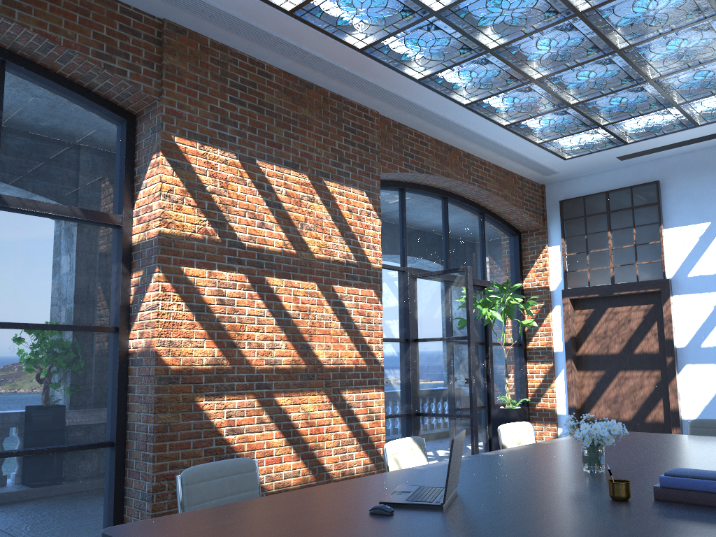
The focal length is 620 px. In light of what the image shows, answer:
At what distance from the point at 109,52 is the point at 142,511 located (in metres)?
3.20

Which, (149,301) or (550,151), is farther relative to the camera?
(550,151)

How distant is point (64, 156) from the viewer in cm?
448

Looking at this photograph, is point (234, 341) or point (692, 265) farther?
point (692, 265)

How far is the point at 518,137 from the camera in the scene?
7.14 m

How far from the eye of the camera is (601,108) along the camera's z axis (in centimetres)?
641

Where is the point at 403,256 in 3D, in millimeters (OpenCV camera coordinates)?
(532, -429, 7198)

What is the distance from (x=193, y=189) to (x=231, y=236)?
47cm

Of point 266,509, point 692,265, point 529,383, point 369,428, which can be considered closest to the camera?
point 266,509

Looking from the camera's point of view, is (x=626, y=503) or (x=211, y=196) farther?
(x=211, y=196)

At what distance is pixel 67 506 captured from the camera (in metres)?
4.26

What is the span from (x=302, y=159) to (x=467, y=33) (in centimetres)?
173

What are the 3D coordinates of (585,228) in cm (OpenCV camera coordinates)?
(312, -88, 849)

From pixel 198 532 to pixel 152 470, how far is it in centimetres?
225

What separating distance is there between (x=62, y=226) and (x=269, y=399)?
6.62 feet

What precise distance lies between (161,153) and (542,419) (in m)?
6.45

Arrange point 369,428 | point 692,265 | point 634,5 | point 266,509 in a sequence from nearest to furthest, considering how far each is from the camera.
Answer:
1. point 266,509
2. point 634,5
3. point 369,428
4. point 692,265

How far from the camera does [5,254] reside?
413cm

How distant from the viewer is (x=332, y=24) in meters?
4.78

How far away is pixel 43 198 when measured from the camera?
434cm

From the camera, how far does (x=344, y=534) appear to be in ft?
6.97

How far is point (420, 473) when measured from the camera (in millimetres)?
3335

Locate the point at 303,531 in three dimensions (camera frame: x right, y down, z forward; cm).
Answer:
(-19, 83, 217)
